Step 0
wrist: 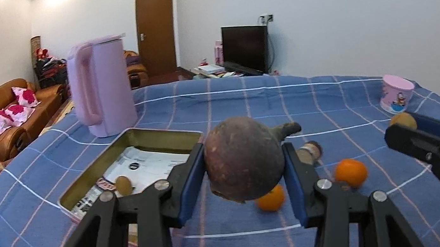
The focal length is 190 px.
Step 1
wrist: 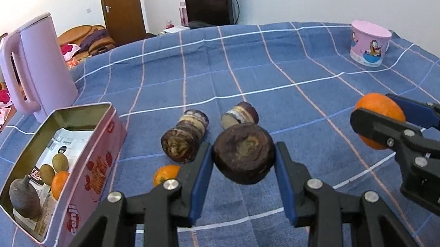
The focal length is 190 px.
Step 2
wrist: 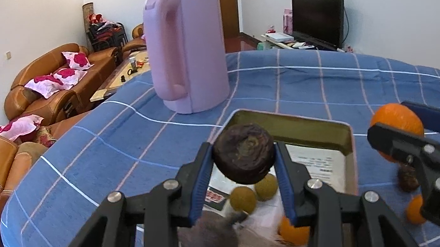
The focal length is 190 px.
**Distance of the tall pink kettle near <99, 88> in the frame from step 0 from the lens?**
Around 32.0 centimetres

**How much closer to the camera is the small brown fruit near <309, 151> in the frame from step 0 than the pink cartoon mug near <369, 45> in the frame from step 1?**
8.4 centimetres

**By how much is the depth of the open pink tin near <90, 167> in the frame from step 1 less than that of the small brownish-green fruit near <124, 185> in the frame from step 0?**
6.1 centimetres

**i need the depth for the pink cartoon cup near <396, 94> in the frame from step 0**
Around 39.1 centimetres

